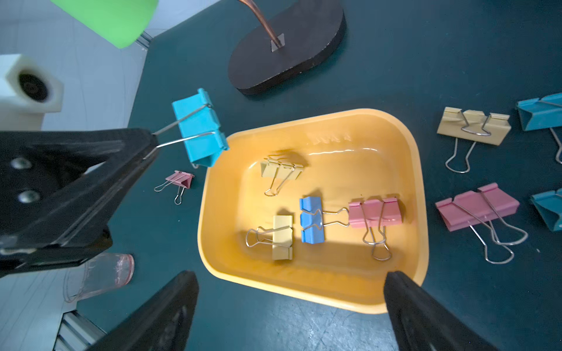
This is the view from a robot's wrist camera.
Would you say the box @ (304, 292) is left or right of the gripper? Right, that's it.
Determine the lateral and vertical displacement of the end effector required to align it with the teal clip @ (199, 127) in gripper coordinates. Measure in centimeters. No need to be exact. Move 6 centimeters left and 5 centimeters up.
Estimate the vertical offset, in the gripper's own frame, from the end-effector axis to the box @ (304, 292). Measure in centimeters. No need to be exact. For the arm to point straight at the box @ (304, 292), its up/down shift in the tool frame is 8 centimeters down.
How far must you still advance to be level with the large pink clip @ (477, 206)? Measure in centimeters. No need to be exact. Approx. 9 centimeters.
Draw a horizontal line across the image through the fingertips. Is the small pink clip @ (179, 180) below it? No.
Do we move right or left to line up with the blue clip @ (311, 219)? From what I can see, right.
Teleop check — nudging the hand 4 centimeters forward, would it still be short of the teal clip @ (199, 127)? yes
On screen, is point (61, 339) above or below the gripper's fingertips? In the picture, point (61, 339) is below the gripper's fingertips.
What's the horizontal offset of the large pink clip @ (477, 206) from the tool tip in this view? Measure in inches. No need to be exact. 7 inches right, more or less.
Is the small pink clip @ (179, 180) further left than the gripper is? yes
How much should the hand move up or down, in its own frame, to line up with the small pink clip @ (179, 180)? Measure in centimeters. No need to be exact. You'd move 10 centimeters down.
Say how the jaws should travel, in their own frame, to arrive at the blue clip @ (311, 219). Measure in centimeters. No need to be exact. Shift 3 centimeters right, 7 centimeters down and 13 centimeters forward.
